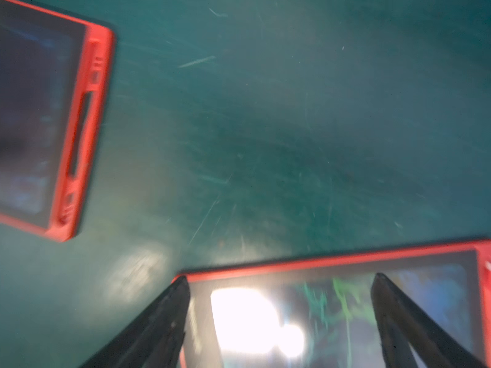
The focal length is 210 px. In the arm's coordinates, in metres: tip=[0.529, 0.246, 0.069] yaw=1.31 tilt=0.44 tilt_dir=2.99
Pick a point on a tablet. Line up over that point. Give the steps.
Tablet: pixel (47, 51)
Where the gripper would land: (281, 248)
Offset right in the image: about -0.164 m
Offset up in the image: about 0.127 m
Image right, in the arm's axes = (cos(yaw), sin(yaw)) = (cos(1.31), sin(1.31)) = (0.258, 0.966)
Image up, in the arm's axes = (-sin(yaw), cos(yaw)) = (-0.966, 0.258)
Move = offset right * image right + offset up * image up = -0.164 * (0.258, 0.966) + 0.127 * (-0.966, 0.258) = (-0.165, -0.126) m
Target = tip + move = (0.529, 0.246) + (-0.165, -0.126) = (0.364, 0.120) m
Distance to move = sqrt((-0.165)^2 + (-0.126)^2) = 0.208 m
Lined up already (within 0.02 m)? 0.208 >= 0.02, so no
